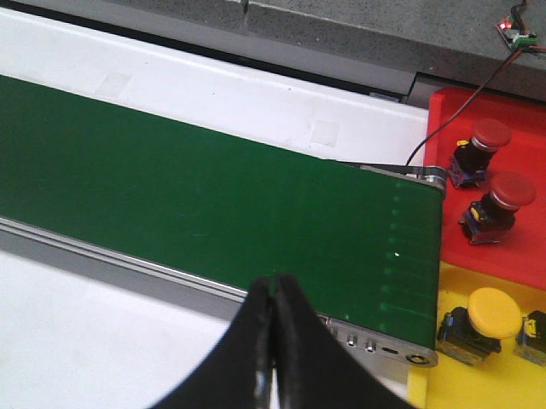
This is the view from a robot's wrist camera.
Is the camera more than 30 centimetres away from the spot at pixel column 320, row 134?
Yes.

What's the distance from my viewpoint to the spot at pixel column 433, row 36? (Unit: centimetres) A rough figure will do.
48 centimetres.

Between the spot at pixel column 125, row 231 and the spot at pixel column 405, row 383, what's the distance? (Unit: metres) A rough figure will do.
0.26 metres.

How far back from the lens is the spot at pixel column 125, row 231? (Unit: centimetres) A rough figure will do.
34 centimetres.

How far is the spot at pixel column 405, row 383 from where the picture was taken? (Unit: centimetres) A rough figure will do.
35 centimetres.

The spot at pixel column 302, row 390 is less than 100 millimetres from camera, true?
Yes.

